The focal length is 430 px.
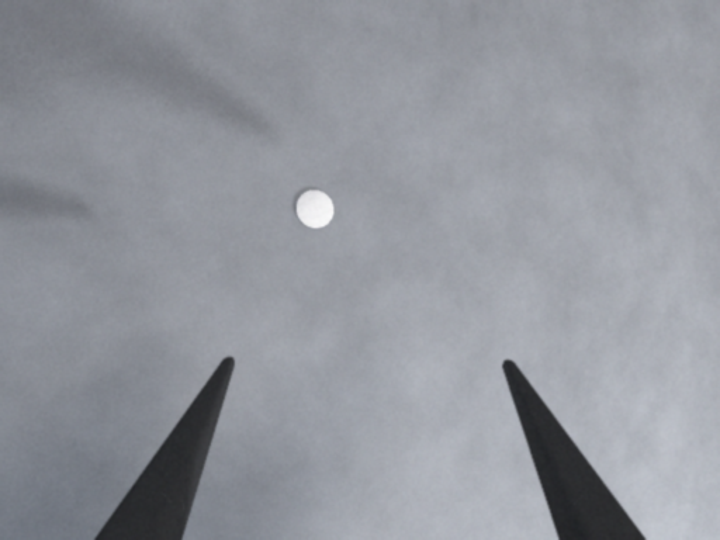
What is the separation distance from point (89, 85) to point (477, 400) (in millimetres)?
266

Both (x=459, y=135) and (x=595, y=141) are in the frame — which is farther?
(x=595, y=141)

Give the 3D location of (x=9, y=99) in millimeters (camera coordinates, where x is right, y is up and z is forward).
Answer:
(-154, 75, 189)

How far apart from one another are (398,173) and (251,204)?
3.38 inches

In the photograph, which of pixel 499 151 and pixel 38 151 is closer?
pixel 38 151

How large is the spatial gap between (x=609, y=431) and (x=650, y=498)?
6.6 cm

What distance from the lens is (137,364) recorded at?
205 mm

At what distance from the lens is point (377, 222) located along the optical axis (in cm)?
24.4

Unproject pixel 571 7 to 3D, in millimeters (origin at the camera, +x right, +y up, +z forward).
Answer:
(143, 177, 290)

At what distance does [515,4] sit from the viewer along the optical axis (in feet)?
0.90

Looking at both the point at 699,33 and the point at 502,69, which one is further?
the point at 699,33

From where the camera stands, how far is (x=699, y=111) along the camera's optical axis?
329mm

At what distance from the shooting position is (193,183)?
0.21 m

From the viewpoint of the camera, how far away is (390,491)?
246 mm

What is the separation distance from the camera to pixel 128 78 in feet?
0.67

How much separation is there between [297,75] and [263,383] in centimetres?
16.4

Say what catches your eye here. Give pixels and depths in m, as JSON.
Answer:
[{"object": "coin", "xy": [314, 208], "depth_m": 0.230}]

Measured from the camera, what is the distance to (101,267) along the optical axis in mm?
200
